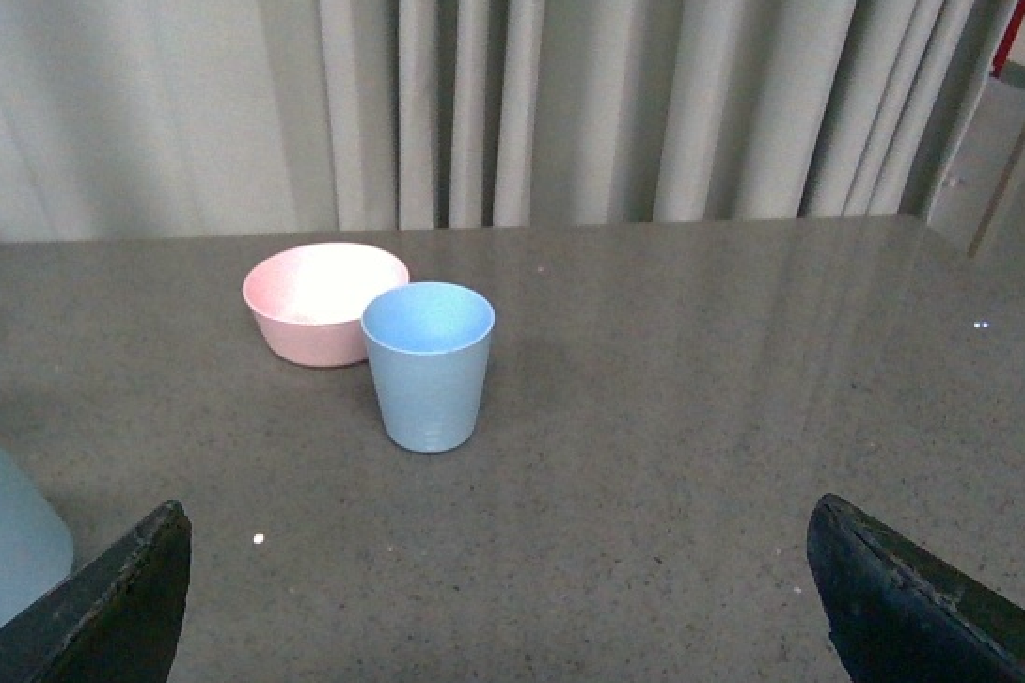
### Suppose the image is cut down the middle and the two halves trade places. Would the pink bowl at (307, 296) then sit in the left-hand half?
no

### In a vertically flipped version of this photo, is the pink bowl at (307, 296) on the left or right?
left

